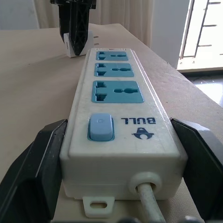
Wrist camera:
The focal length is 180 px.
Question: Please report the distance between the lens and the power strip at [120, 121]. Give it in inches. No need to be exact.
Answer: 4 inches

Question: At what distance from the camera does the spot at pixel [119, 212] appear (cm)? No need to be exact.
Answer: 9 centimetres

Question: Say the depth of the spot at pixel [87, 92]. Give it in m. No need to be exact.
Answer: 0.13 metres

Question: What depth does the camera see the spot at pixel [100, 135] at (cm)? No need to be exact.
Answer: 8 centimetres

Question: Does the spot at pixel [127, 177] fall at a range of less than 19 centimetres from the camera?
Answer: yes

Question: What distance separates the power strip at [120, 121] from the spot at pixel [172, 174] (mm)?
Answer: 36 millimetres

